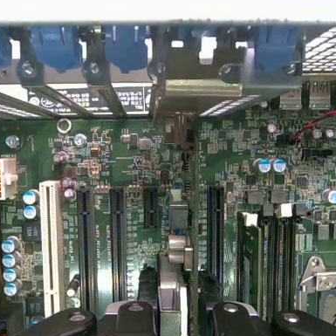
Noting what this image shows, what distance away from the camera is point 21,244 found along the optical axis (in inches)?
8.37

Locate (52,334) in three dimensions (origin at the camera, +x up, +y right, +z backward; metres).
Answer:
(-0.044, -0.030, -0.089)

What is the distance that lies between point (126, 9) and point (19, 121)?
169mm

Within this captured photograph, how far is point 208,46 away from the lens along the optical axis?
0.107 metres

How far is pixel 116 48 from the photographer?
0.312 feet

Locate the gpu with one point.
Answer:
(174, 250)

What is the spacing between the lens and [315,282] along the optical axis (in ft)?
0.736

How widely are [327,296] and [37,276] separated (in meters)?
0.190

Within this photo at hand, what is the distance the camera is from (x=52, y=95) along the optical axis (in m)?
0.128

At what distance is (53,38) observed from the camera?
91mm

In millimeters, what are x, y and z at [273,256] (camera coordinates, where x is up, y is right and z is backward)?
(-57, 68, -222)

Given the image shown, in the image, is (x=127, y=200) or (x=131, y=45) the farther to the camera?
(x=127, y=200)

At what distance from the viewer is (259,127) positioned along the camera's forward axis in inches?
8.69

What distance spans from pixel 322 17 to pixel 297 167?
16.8 cm

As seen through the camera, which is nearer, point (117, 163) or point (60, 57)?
point (60, 57)

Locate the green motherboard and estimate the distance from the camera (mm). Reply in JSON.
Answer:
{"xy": [136, 172], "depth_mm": 217}

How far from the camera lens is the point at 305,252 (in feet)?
0.744

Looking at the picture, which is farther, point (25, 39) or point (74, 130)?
point (74, 130)

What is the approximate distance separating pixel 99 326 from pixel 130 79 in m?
0.077
